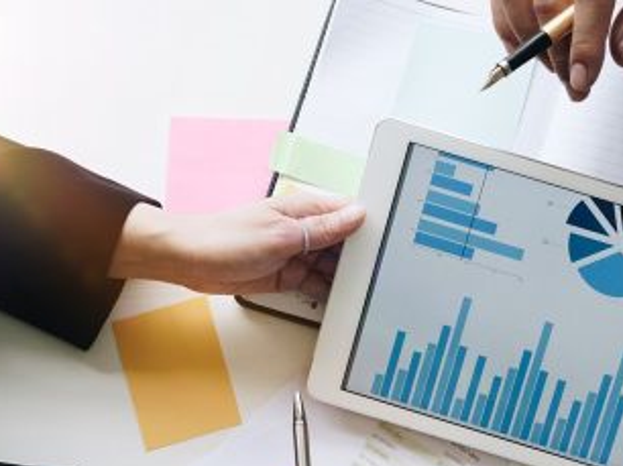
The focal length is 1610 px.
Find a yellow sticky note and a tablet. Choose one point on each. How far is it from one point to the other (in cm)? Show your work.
Yellow sticky note: at (176, 373), depth ≈ 95.1 cm
Tablet: at (542, 316), depth ≈ 91.4 cm
Gap across the image ≈ 21.7 cm
Depth gap = 95.1 - 91.4 = 3.7 cm
Distance = √(gap across the image² + depth gap²) = √(21.7² + 3.7²) = 22.0 cm
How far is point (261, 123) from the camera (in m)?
0.965
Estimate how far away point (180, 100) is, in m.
0.967
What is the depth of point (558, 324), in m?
0.913
